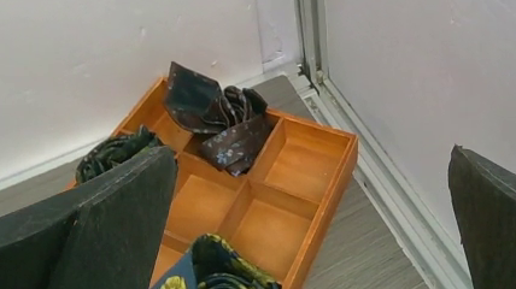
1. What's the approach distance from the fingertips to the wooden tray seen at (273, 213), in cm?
Approximately 14.7 centimeters.
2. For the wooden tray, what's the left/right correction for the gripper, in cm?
4.4 centimeters to the left, roughly.
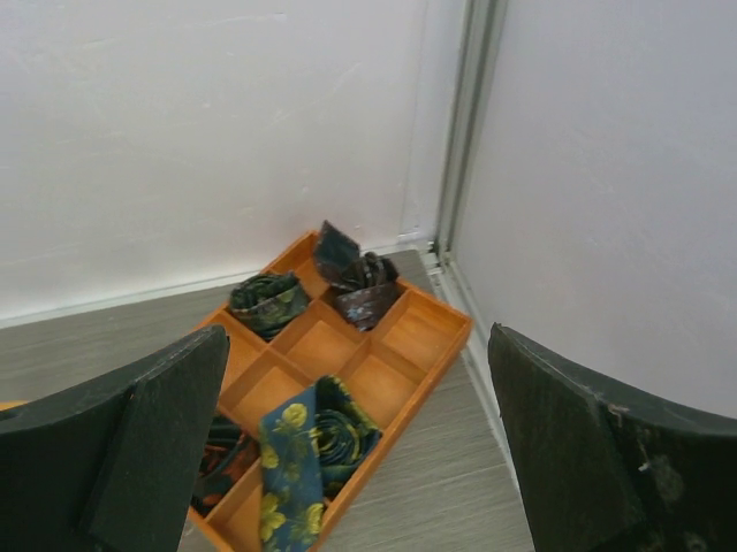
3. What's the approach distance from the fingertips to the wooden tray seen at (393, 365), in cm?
Approximately 18.5 centimeters.
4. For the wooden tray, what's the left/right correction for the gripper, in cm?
3.9 centimeters to the right, roughly.
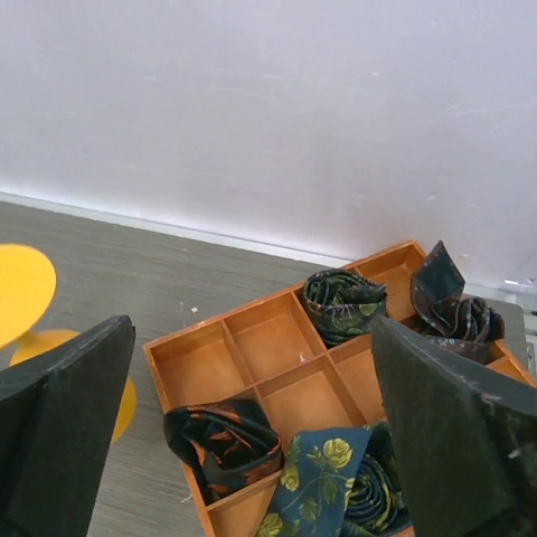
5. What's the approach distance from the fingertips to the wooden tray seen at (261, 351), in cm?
Approximately 17.2 centimeters.
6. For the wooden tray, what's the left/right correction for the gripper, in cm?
0.7 centimeters to the right, roughly.
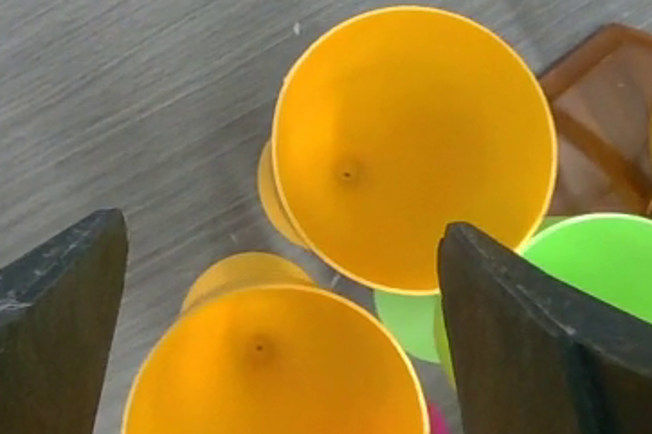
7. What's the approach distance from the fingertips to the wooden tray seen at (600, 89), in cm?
Approximately 17.4 centimeters.
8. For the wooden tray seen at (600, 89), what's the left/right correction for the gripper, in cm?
16.3 centimeters to the right, roughly.
